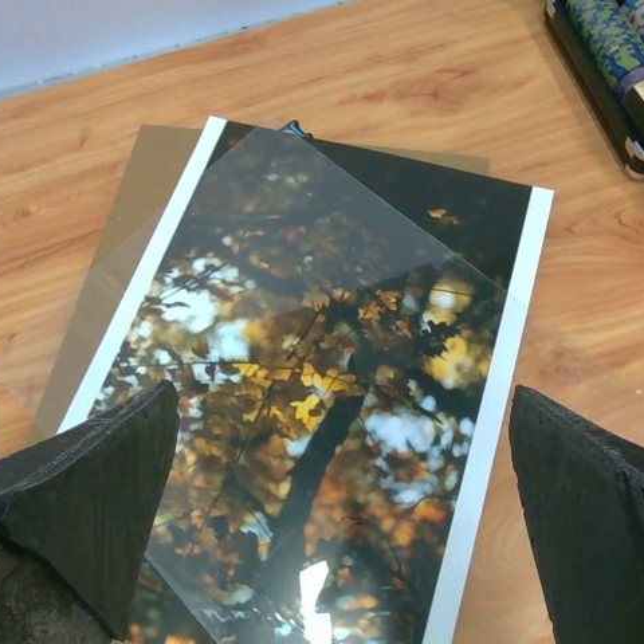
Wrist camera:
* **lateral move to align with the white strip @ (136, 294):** left: 16.2 cm
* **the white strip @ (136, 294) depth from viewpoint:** 45.0 cm
